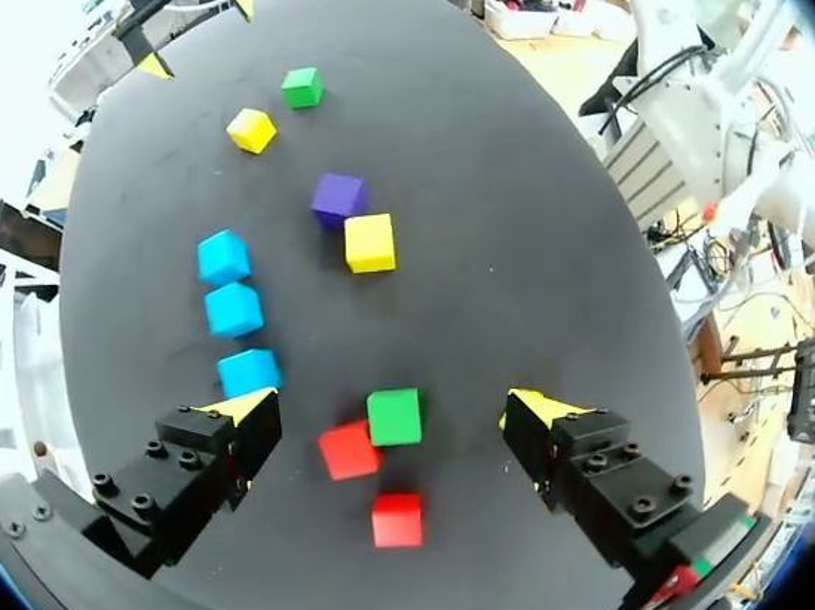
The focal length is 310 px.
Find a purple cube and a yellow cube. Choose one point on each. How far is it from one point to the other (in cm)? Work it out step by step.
Purple cube: at (342, 195), depth: about 21.1 cm
Yellow cube: at (368, 235), depth: about 20.3 cm
Gap across the image: about 3.6 cm
Depth gap = 21.1 - 20.3 = 0.8 cm
Straight-line distance = sqrt(gap across the image^2 + depth gap^2) = sqrt(3.6^2 + 0.8^2) = 3.7 cm
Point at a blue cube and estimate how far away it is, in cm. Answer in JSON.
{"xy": [223, 254], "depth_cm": 20.8}
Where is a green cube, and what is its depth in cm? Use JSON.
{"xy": [392, 407], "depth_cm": 17.6}
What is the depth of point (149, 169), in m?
0.28
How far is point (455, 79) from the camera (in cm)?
27.4
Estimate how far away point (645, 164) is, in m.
0.39
